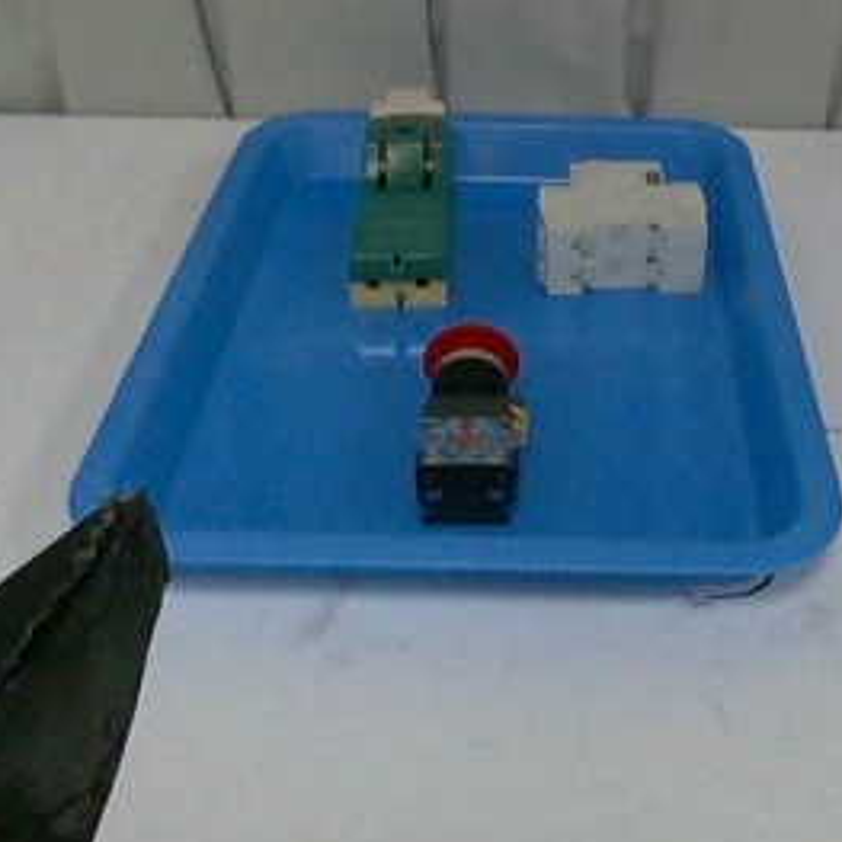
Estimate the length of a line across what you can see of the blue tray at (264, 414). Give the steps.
Actual size ≈ 25.7 cm
Edges: (146, 337), (802, 355)
Size in the image = √((802 − 146)² + (355 − 337)²) = 656 px
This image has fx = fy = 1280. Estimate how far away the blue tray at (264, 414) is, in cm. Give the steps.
Distance from the camera = focal length × actual size ÷ size in the image = 1280 × 25.7 ÷ 656 = 50.1 cm
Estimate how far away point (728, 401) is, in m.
0.527
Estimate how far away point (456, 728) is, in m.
0.390
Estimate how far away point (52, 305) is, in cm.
57.8
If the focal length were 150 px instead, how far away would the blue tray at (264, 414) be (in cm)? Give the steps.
Distance from the camera = focal length × actual size ÷ size in the image = 150 × 25.7 ÷ 656 = 5.9 cm
